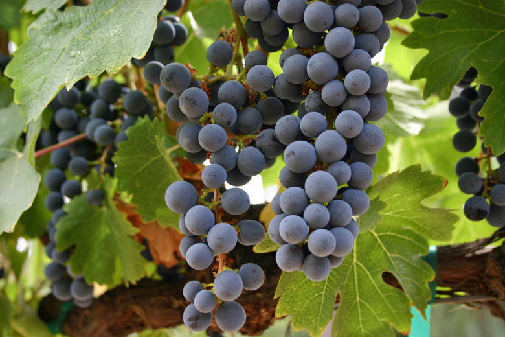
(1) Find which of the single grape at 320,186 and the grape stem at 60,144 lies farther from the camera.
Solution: grape stem
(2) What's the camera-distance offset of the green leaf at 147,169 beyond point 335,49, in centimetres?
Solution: 10.1
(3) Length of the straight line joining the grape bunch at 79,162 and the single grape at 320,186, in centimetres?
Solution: 24.4
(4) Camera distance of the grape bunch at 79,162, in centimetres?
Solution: 49.7
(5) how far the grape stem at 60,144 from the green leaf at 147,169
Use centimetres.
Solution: 10.2
